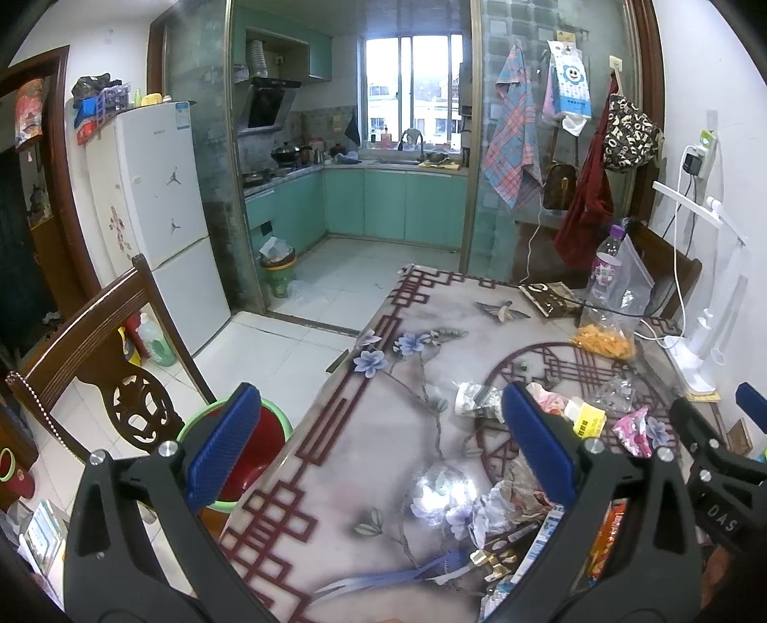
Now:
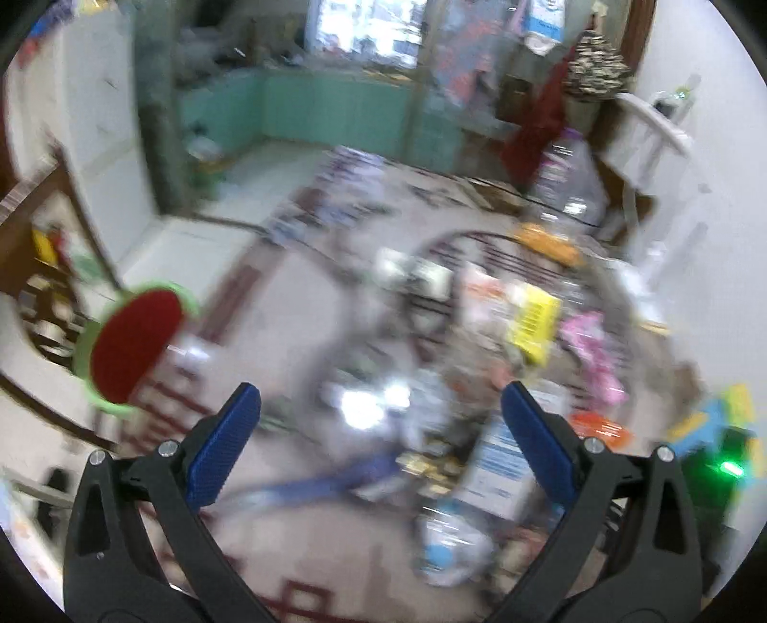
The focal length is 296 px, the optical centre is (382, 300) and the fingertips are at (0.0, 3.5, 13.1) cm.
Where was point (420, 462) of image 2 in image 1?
[481, 554]
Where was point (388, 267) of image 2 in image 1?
[460, 399]
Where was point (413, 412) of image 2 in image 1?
[478, 519]
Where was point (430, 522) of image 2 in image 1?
[488, 598]
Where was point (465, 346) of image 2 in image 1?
[522, 471]
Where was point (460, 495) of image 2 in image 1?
[512, 578]
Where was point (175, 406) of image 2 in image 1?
[281, 513]
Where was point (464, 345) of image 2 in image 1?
[521, 471]
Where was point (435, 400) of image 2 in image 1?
[496, 509]
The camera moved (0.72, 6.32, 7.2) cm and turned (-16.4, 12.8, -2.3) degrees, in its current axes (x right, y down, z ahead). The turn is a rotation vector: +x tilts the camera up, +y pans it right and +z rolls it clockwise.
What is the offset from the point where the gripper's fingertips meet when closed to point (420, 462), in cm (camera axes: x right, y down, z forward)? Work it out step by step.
Same point in image 1: (481, 554)
Lens distortion: too large to triangulate
Depth ≈ 24.2 cm
Right of the camera ≈ 3.5 cm
Down from the camera ≈ 14.9 cm
Offset = (right, down, depth) − fingertips = (3.5, 14.9, 24.2) − (0.0, 3.5, 13.1) = (3.5, 11.4, 11.1) cm
Is that point where the fingertips would close? no
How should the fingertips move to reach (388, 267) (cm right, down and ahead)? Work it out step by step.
Same point in image 1: (460, 399)
Lens distortion: too large to triangulate
Depth ≈ 35.7 cm
Right of the camera = (x − centre x) × depth ÷ focal length = (388 − 382) × 35.7 ÷ 296 = 0.7 cm
Down from the camera = (y − centre y) × depth ÷ focal length = (267 − 300) × 35.7 ÷ 296 = -4.0 cm
Offset = (right, down, depth) − fingertips = (0.7, -4.0, 35.7) − (0.0, 3.5, 13.1) = (0.7, -7.5, 22.6) cm
Is that point where the fingertips would close? no
